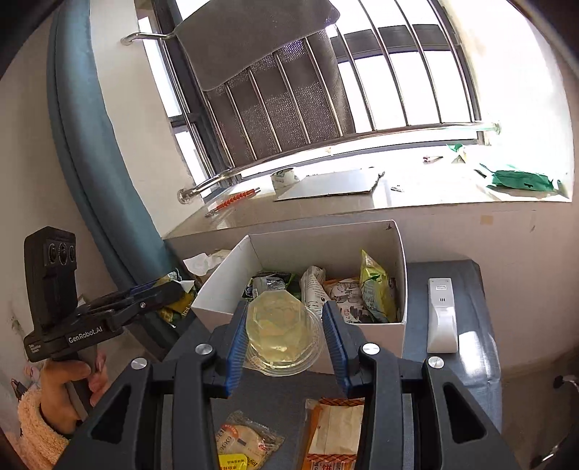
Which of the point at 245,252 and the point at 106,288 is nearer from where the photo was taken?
the point at 245,252

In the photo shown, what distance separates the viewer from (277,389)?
0.884ft

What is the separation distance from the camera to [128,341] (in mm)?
832

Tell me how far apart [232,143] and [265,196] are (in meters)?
0.410

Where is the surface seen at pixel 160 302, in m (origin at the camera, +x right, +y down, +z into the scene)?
(-0.105, 0.045, 0.164)

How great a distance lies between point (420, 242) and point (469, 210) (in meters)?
0.117

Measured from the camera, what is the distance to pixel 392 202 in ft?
1.238

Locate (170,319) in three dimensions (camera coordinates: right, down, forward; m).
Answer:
(-0.102, 0.062, 0.174)

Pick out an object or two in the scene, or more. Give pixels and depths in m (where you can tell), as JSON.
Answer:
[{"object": "yellow-green bag", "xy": [375, 289], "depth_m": 0.265}, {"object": "clear plastic jelly cup", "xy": [280, 336]}, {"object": "grey table", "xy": [474, 289], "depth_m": 0.273}, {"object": "white remote", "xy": [442, 315], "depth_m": 0.246}]

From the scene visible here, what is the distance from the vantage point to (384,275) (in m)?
0.287

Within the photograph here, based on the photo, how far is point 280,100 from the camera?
713 mm

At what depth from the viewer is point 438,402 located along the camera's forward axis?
0.143ft

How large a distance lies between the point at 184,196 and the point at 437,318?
92.2cm

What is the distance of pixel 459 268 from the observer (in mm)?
326

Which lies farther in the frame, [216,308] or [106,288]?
[106,288]

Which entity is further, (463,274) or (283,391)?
(463,274)

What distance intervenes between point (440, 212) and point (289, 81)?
27.40 inches

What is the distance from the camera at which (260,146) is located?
870 mm
